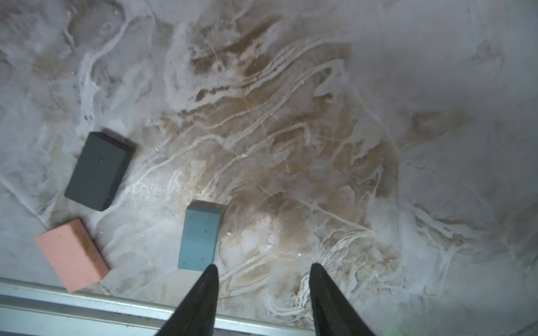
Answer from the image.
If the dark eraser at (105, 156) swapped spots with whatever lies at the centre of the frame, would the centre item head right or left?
Left
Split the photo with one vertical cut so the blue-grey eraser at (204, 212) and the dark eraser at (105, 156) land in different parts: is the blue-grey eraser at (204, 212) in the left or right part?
Right
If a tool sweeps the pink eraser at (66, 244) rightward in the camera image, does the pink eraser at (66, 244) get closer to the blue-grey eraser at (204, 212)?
Yes
